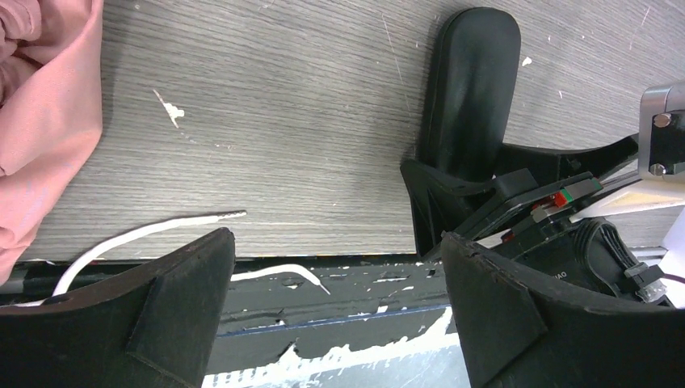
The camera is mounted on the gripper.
The picture puts the spot at pixel <519, 205> at a depth of 6.7 inches.
Seen from the camera, the spot at pixel <367, 340> lies at a depth of 14.2 inches.
Along the camera's viewing axis, the spot at pixel <59, 133> is 6.1 inches out.
The distance between the lens and the spot at pixel <384, 164> is 10.9 inches.
Of the spot at pixel <140, 122> and the spot at pixel <257, 237>, the one sitting further away is the spot at pixel <257, 237>.
In camera coordinates, the spot at pixel <219, 40> has a depth of 7.6 inches.
The distance of the spot at pixel <257, 237> from the spot at pixel <219, 40> is about 5.2 inches.
